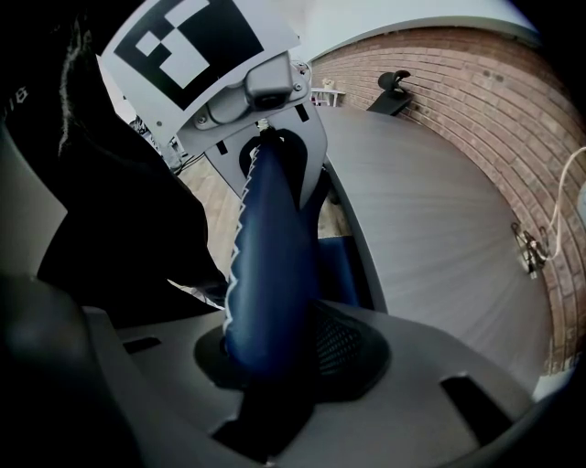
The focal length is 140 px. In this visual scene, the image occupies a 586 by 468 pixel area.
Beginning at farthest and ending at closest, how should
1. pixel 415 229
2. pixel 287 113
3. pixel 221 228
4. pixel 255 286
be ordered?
1. pixel 221 228
2. pixel 415 229
3. pixel 287 113
4. pixel 255 286

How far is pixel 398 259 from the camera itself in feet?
0.371

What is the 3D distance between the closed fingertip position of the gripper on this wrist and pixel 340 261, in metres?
0.367

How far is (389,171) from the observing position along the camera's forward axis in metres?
0.195

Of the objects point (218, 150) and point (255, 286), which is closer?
point (255, 286)

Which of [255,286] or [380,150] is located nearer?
[255,286]

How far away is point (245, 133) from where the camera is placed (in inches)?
3.46

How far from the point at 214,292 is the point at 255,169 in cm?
60.7

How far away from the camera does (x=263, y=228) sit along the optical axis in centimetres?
8.3

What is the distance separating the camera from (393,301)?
93 mm

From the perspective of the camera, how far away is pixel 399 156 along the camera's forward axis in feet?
0.755

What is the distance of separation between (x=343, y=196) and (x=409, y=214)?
8.9 centimetres

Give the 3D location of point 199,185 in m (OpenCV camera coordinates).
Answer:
(-1.101, -0.546, 1.409)

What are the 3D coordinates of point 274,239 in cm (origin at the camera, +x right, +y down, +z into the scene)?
(-1.2, 0.5, 9.1)

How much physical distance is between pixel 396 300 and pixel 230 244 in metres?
1.043

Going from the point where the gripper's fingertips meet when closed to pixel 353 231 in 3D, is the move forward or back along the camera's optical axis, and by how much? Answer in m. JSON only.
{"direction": "forward", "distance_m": 0.048}

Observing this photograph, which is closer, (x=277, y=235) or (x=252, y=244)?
(x=252, y=244)

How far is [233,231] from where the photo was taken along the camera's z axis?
103.7 cm

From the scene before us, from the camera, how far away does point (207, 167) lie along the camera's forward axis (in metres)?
1.630

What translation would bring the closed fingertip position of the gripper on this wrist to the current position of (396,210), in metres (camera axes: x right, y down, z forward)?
(0.137, -0.078, 0.040)

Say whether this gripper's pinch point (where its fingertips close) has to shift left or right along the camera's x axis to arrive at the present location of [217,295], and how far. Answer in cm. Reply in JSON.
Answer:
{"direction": "left", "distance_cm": 34.2}

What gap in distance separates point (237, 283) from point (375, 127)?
54.4 centimetres

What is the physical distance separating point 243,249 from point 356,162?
23.0 cm

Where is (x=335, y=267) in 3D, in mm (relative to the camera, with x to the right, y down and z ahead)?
(139, 116, 422)

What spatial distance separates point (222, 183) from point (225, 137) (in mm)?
1568

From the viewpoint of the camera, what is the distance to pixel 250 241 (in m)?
0.074

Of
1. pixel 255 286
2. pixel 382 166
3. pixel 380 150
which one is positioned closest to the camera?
pixel 255 286
